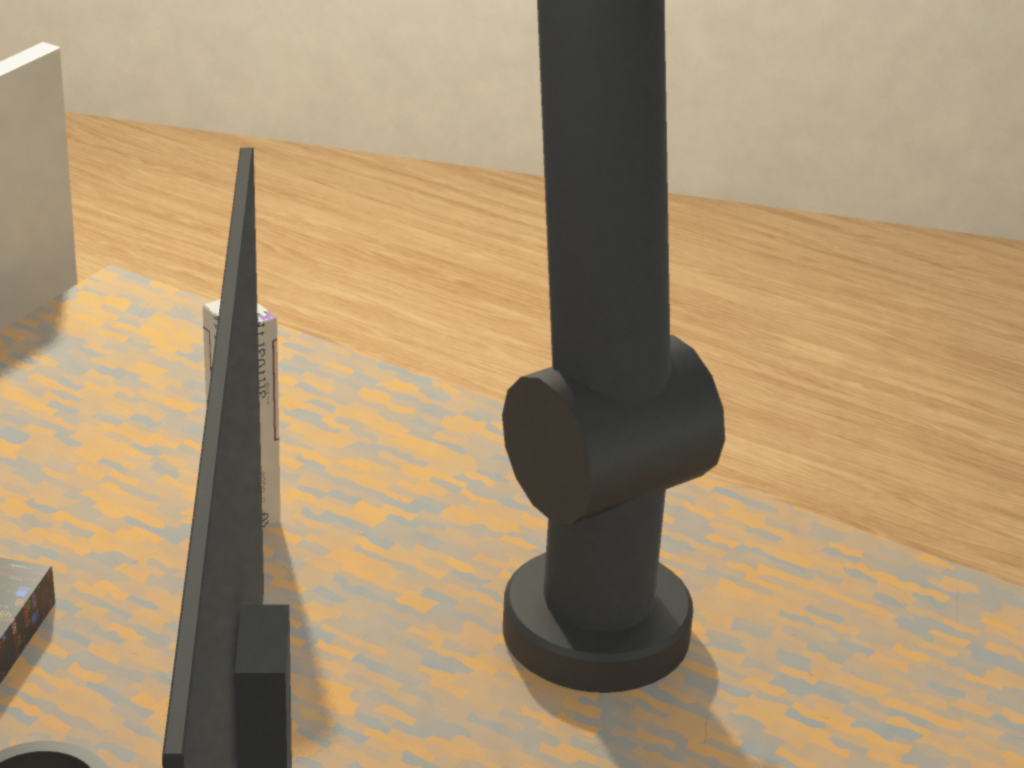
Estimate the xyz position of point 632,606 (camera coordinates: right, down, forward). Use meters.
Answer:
(0.084, 0.156, 1.466)

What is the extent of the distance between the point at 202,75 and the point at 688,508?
2375mm

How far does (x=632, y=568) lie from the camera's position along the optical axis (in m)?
1.448

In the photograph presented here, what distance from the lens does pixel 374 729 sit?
1.425m

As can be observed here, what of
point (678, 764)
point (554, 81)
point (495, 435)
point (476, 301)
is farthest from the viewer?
point (476, 301)

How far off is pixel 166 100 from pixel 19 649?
8.281 feet

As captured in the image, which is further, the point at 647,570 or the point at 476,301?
the point at 476,301

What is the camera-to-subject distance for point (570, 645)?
4.776 feet

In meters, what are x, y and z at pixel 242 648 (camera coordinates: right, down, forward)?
(-0.135, 0.133, 1.054)

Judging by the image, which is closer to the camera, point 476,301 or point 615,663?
point 615,663

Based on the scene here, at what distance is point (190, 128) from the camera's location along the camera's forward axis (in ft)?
12.778

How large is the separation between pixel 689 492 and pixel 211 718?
0.830 metres

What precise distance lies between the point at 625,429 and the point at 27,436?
579mm

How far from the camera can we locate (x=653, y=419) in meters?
1.384

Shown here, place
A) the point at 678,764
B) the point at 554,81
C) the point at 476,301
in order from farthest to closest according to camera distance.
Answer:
the point at 476,301
the point at 678,764
the point at 554,81

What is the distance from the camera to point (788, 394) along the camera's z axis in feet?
10.452

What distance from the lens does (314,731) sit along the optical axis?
1421mm

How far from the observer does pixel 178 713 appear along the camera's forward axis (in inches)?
30.80

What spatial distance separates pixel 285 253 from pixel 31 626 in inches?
80.66

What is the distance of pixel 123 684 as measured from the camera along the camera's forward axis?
1453mm

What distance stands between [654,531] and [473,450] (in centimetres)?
30.8

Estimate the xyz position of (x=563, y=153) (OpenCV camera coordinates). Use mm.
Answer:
(32, -145, 1318)
